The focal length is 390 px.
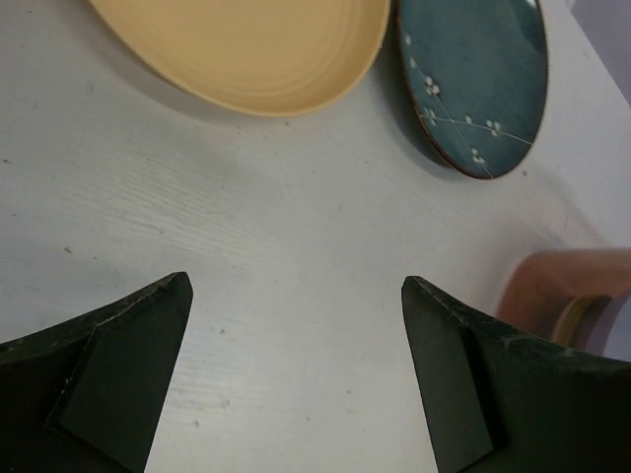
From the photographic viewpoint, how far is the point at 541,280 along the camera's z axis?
1.222 feet

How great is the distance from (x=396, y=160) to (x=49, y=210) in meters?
0.235

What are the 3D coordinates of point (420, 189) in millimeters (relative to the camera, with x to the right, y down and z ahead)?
(94, -42, 323)

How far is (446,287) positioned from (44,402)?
0.324 m

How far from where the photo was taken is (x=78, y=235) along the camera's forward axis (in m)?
0.190

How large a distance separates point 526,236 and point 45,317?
43.3cm

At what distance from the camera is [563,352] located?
0.075 meters

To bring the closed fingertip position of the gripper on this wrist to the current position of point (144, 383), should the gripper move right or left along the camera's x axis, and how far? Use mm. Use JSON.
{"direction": "left", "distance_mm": 42}

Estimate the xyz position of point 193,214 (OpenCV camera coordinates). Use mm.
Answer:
(-65, -15, 221)

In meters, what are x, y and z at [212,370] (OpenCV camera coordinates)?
(-0.057, 0.077, 0.230)

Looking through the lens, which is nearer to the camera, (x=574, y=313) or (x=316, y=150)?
(x=316, y=150)

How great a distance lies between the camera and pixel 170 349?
0.131 metres

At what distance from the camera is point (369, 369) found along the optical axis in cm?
29.8

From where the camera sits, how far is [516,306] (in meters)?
0.379

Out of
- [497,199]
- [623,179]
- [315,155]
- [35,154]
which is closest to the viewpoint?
[35,154]

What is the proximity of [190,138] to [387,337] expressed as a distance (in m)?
0.208

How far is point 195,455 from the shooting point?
0.226m

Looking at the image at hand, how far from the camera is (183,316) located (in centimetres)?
14.5

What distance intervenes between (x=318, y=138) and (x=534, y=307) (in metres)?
0.268

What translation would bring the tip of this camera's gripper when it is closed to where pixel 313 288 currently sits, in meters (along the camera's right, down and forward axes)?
(0.009, 0.016, 0.118)

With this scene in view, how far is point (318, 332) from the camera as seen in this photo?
0.272m

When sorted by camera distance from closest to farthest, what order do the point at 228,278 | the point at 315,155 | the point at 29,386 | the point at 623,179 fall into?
the point at 29,386 → the point at 228,278 → the point at 315,155 → the point at 623,179

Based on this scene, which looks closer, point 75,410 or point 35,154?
point 75,410

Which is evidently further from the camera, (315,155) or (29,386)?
(315,155)

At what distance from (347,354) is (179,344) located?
0.558 ft

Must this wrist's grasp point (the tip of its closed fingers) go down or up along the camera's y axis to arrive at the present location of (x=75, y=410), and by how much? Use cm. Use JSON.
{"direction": "down", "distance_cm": 1.8}

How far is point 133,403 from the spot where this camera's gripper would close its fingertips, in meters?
0.068
